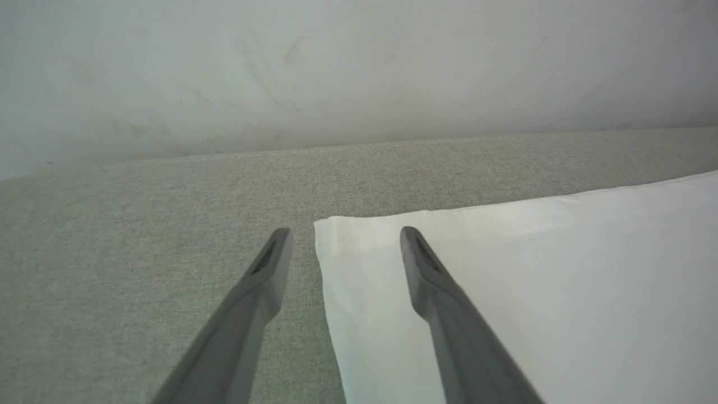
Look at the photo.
Distance, the spot at [580, 243] to the pale wall at [337, 67]? Answer: approximately 23.0 centimetres
Find the distance between the garment at [561, 280] and the spot at [417, 363]. Answer: approximately 9.6 centimetres
What depth does the camera see the spot at [580, 243] at? Answer: approximately 16.6 centimetres
